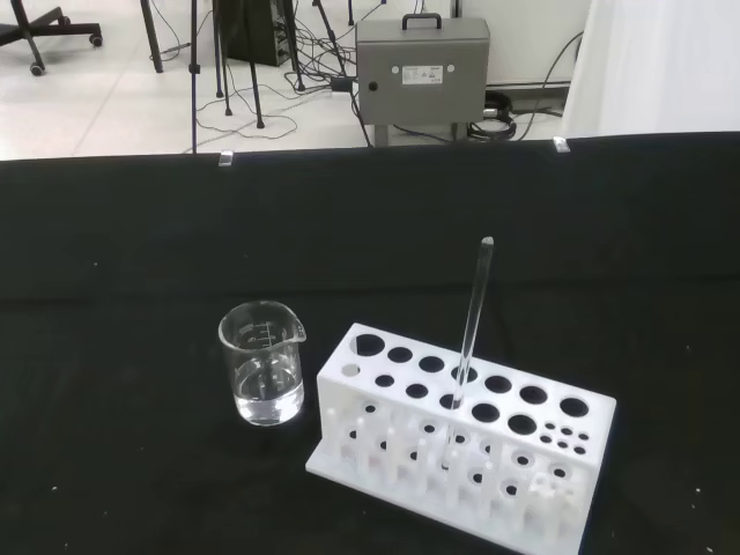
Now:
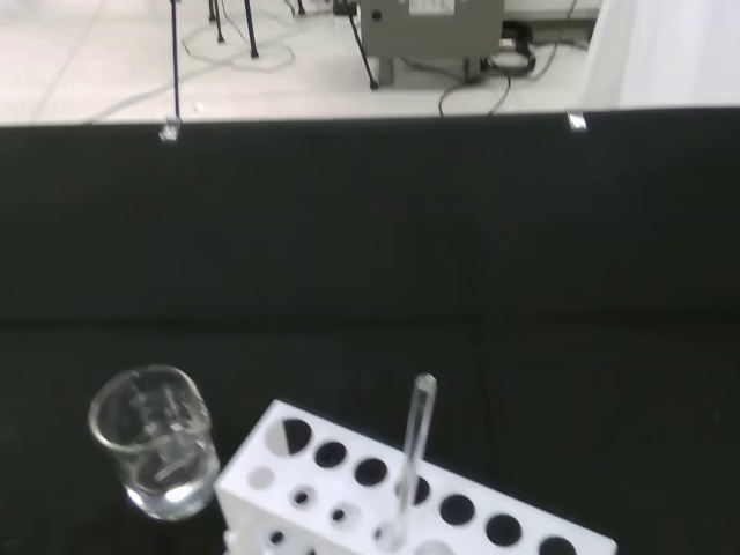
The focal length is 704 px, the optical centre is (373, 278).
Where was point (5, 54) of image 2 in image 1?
[26, 127]
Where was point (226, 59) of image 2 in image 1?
[233, 130]
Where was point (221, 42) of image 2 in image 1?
[229, 114]
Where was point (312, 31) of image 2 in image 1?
[312, 104]
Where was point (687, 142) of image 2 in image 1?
[654, 160]
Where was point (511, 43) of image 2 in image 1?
[493, 111]
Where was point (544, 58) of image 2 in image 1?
[523, 124]
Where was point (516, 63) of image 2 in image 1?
[498, 128]
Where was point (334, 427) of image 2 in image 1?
[400, 338]
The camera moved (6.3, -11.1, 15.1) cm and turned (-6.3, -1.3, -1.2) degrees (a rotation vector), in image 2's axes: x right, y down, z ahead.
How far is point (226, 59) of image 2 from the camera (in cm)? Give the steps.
In image 1: (233, 130)
Lens distortion: small
Corrected for the turn = (233, 130) rotated by (6.3, 1.3, 1.2) degrees = (250, 45)
Disparity in x = 250 − 226 = 24 px
Pixels from centre = 250 − 373 = -123 px
Depth = (focal length × move right − pixels from centre × move ahead) / disparity = (704 × 6.3 − (-123) × 15.1) / 24 = (4435.2 − (-1857.3)) / 24 = 6292.5 / 24 = 262.2 cm
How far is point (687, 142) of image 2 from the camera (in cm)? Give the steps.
In image 1: (654, 160)
Lens distortion: small
Corrected for the turn = (654, 160) rotated by (6.3, 1.3, 1.2) degrees = (683, 83)
Disparity in y = 83 − 142 = -59 px
Pixels from centre = 83 − 278 = -195 px
Depth = (focal length × move down − pixels from centre × move ahead) / disparity = (704 × (-11.1) − (-195) × 15.1) / (-59) = (-7814.4 − (-2944.5)) / (-59) = -4869.9 / (-59) = 82.5 cm
